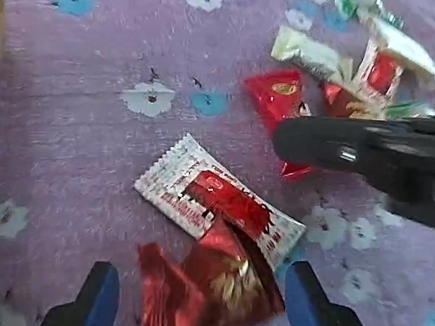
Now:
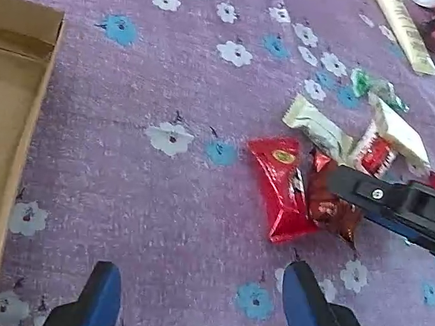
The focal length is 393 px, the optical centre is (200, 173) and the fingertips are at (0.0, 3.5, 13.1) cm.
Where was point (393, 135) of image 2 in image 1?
[394, 50]
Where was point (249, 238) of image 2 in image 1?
[261, 189]
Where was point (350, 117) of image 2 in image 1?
[343, 39]
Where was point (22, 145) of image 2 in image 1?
out of view
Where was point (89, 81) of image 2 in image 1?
[49, 60]
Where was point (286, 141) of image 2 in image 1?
[280, 75]
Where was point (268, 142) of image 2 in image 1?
[261, 79]
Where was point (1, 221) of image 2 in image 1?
out of view
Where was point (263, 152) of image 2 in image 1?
[259, 87]
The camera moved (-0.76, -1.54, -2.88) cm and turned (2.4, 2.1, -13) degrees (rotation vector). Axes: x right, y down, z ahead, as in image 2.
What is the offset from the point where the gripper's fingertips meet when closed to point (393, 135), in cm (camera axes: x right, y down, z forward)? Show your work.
Same point in image 1: (394, 50)
Lens distortion: too large to triangulate
Estimated depth ≈ 27.6 cm
Right of the camera ≈ 14.8 cm
Down from the camera ≈ -2.9 cm
From the fingertips = (right, down, depth) - fingertips = (14.8, -2.9, 27.6) - (0.0, 3.5, 13.1) = (14.8, -6.4, 14.5) cm
Would closing now pinch that exact spot? no
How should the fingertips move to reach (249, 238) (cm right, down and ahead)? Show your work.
Same point in image 1: (261, 189)
Lens distortion: small
With the camera's turn undone = (261, 189) rotated by (-2.4, -2.1, 13) degrees = (240, 217)
Shift in y = 217 - 238 = -21 px
Pixels from centre = 217 - 173 = 44 px
Depth = (focal length × move down - pixels from centre × move ahead) / shift = (393 × (-1.54) - 44 × (-2.88)) / (-21) = (-605.22 - (-126.72)) / (-21) = -478.5 / (-21) = 22.8 cm
Right of the camera = (x - centre x) × depth / focal length = (249 - 200) × 22.8 / 393 = 2.8 cm
Down from the camera = (y - centre y) × depth / focal length = (238 - 173) × 22.8 / 393 = 3.8 cm
From the fingertips = (right, down, depth) - fingertips = (2.8, 3.8, 22.8) - (0.0, 3.5, 13.1) = (2.8, 0.3, 9.7) cm
Would closing now pinch that exact spot? no
